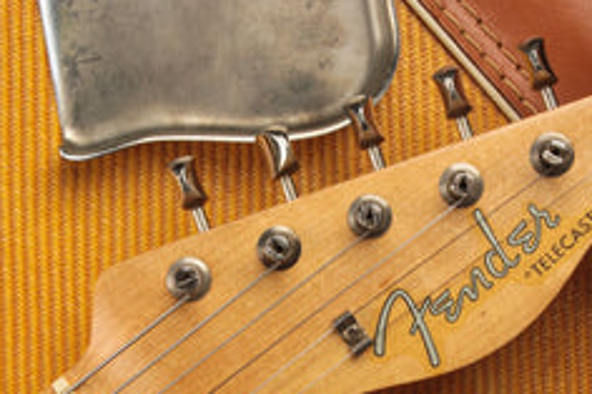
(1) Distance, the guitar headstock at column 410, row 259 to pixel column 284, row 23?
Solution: 72 mm
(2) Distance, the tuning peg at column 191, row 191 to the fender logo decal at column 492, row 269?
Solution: 76 mm
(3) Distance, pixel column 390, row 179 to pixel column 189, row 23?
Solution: 69 mm
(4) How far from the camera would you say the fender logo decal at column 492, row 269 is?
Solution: 458 mm
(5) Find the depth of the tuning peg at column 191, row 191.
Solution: 459 mm
